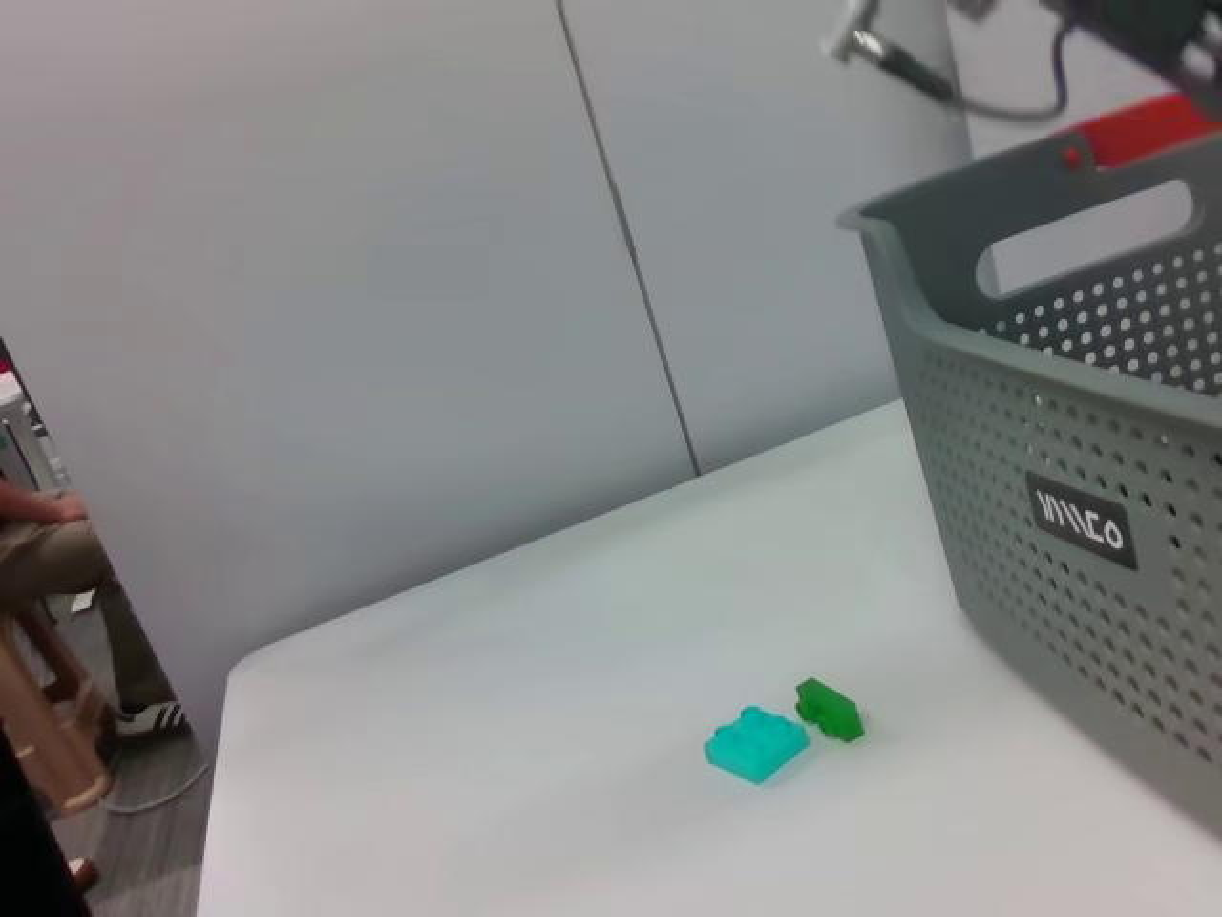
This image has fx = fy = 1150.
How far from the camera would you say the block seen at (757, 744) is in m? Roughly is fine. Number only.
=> 0.5
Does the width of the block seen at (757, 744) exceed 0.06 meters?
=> No
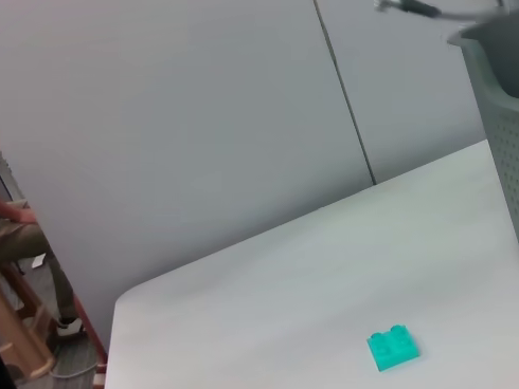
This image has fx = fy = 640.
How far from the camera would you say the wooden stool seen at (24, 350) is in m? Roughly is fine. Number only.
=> 2.5
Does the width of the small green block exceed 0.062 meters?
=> No
